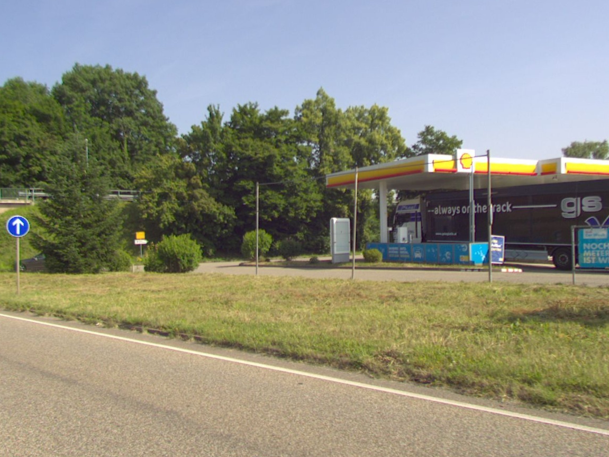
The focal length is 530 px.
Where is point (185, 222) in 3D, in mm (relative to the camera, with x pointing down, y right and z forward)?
(-557, -11028, 48725)

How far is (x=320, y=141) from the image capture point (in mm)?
50932

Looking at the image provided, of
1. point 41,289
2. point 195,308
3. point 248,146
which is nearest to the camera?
point 195,308

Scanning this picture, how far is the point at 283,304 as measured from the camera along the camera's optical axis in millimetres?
11675

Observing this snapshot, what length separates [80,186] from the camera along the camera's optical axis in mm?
28089

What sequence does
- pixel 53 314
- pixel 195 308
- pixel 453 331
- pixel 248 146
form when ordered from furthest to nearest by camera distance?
pixel 248 146
pixel 53 314
pixel 195 308
pixel 453 331

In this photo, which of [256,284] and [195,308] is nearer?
[195,308]

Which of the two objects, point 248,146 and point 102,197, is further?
point 248,146

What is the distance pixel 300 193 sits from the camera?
47599mm

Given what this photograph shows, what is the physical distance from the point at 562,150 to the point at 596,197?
6401 cm

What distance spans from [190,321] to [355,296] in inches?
177

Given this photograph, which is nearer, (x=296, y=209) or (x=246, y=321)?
(x=246, y=321)

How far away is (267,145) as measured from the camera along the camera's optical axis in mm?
47666

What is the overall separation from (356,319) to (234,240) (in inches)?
1583

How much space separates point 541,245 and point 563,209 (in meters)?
1.96

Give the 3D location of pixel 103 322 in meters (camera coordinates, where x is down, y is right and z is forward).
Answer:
(1.88, -4.13, 10.71)

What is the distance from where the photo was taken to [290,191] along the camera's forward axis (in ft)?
158

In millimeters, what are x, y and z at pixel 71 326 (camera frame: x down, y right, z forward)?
(1975, -4830, 10733)

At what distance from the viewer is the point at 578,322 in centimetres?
804

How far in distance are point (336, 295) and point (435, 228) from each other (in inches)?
759

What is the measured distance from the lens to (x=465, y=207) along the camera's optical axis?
29124 mm

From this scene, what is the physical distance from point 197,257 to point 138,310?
15835 mm

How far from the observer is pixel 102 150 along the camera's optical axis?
63756 millimetres
